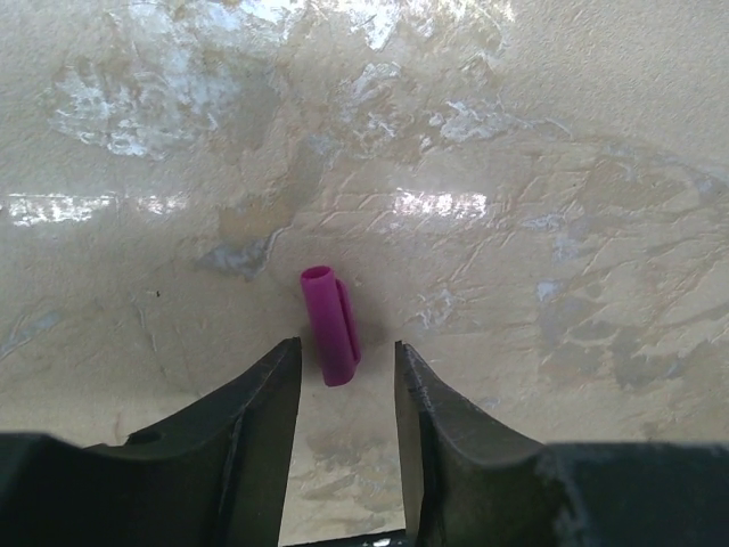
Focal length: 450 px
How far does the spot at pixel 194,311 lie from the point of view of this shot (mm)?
Depth: 145 millimetres.
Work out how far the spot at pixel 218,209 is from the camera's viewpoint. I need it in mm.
I'd estimate 133 millimetres.
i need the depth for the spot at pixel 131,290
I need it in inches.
Around 5.4 inches.
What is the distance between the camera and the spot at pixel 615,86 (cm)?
13.9 centimetres from the camera.
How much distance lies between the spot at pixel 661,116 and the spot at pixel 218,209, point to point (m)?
About 0.147 metres apart.
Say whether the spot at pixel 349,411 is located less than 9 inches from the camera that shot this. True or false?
True
